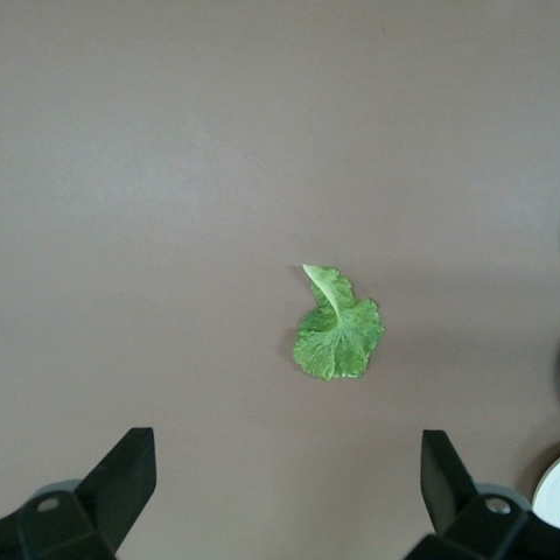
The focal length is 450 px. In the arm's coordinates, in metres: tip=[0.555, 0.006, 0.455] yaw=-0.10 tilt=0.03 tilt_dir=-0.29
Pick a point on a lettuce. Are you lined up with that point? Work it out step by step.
Lettuce: at (336, 333)
Going straight down, the gripper lands at: (300, 299)
Error right in the image ≈ 0.048 m
Error up in the image ≈ -0.044 m
Image right, in the arm's axes = (cos(yaw), sin(yaw)) = (cos(-0.10), sin(-0.10)) = (0.995, -0.100)
Image up, in the arm's axes = (-sin(yaw), cos(yaw)) = (0.100, 0.995)
Move = error right · image right + error up · image up = 0.048 · (0.995, -0.100) + (-0.044) · (0.100, 0.995) = (0.043, -0.049) m
New position = tip + move = (0.555, 0.006) + (0.043, -0.049) = (0.598, -0.043) m
Length of the move = √(0.043² + (-0.049)²) = 0.065 m
Lined up (within 0.02 m)? 0.065 ≥ 0.02, so no
